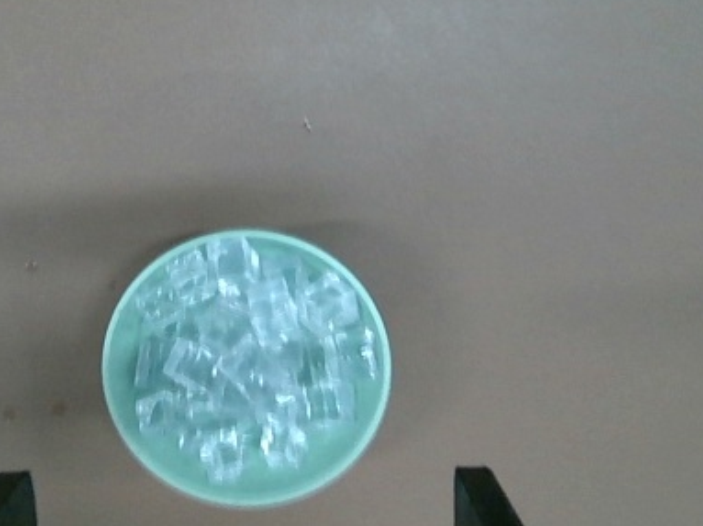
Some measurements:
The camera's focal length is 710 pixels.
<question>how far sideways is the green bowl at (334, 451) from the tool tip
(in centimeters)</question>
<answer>Right: 3.3 cm</answer>
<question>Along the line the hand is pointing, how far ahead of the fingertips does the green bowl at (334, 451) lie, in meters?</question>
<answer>Approx. 0.173 m</answer>
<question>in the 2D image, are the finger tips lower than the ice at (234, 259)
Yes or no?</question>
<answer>Yes</answer>
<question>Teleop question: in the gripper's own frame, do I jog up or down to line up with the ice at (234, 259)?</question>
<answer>Up</answer>
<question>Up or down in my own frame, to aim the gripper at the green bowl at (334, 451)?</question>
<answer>Down</answer>
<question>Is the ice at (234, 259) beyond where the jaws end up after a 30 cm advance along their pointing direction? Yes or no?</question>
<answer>No</answer>
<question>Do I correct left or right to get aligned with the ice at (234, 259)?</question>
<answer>Left</answer>
